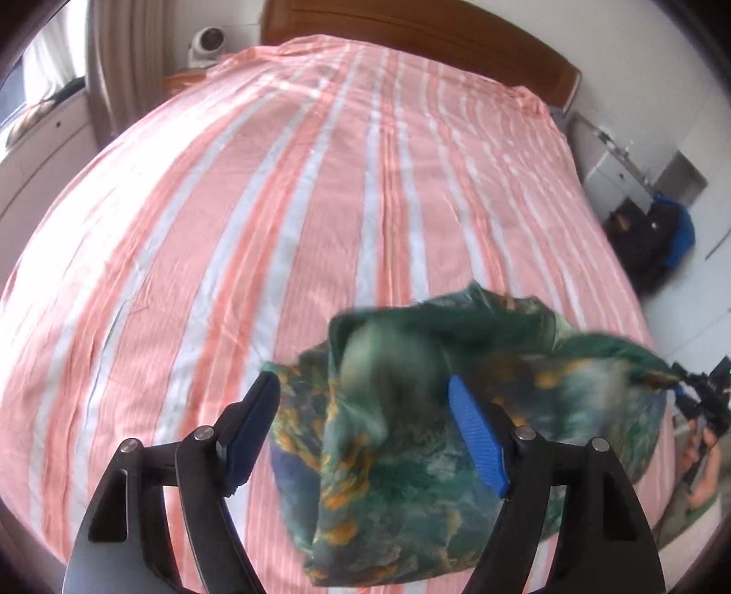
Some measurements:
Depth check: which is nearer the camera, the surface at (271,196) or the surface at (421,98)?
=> The surface at (271,196)
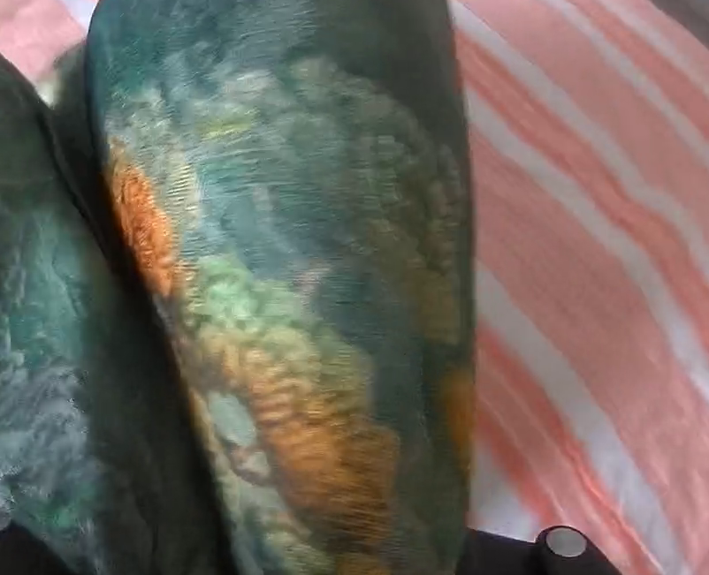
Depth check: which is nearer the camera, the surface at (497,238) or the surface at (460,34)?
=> The surface at (497,238)
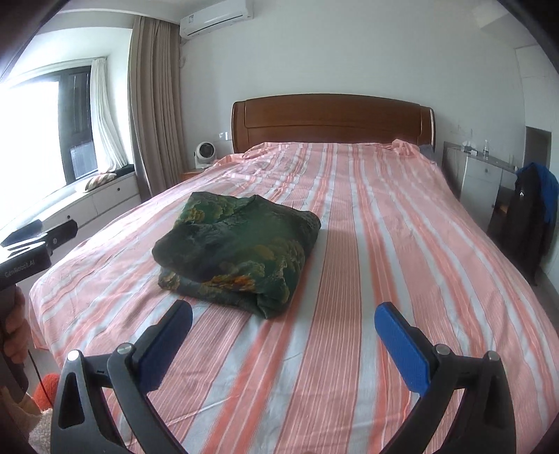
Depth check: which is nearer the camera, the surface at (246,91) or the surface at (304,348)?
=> The surface at (304,348)
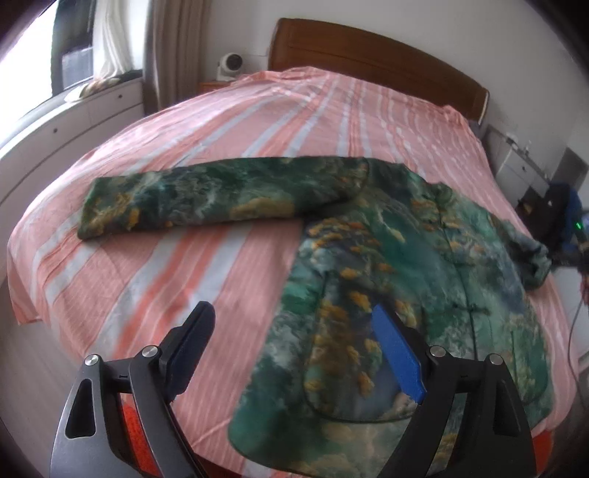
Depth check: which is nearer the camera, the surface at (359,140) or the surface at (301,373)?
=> The surface at (301,373)
